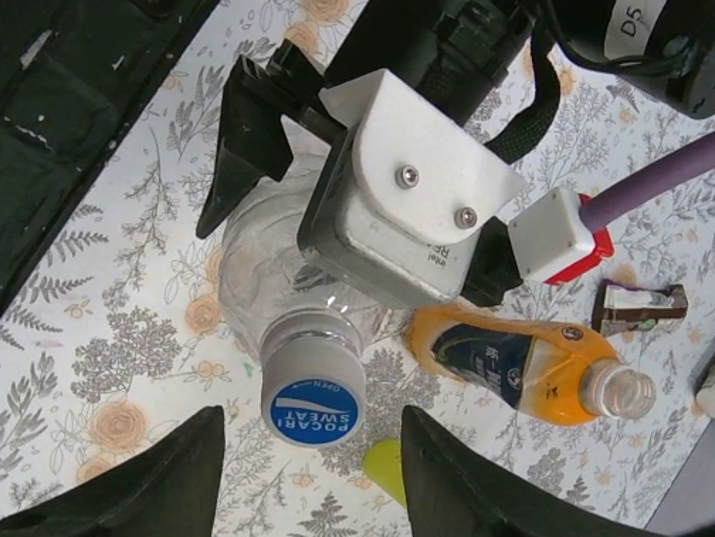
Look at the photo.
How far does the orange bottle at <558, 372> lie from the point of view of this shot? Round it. Approximately 13 inches.
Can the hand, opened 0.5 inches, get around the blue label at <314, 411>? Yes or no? No.
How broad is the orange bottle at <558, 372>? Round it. Approximately 2 inches.
